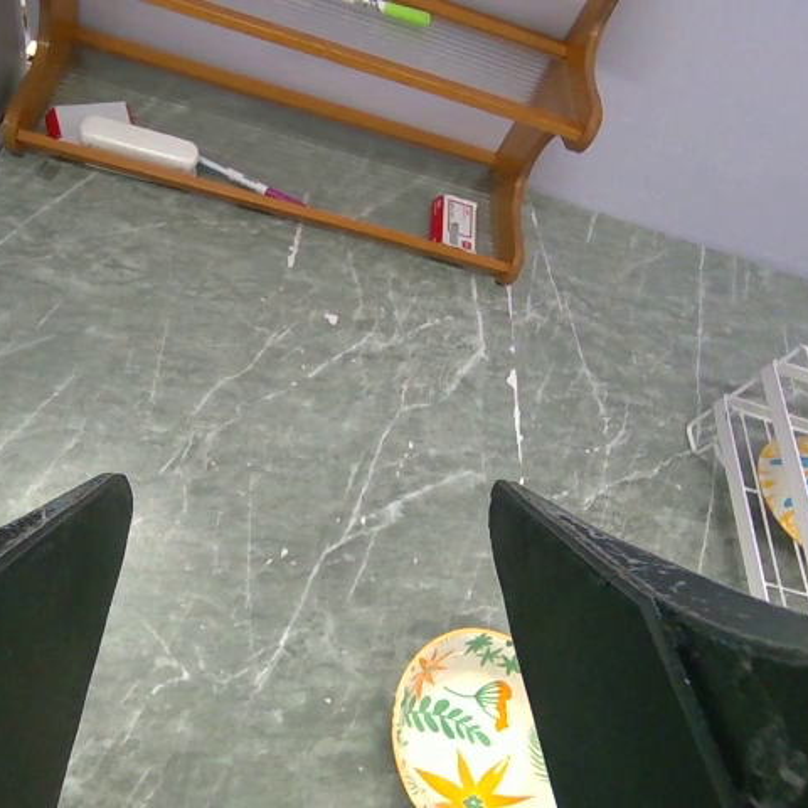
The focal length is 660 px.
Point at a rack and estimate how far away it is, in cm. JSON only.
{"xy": [477, 59], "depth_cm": 63.8}
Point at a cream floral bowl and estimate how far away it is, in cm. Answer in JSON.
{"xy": [462, 731], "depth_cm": 42.9}
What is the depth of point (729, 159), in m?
0.71
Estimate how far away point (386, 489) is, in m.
0.52
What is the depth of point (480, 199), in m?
0.73
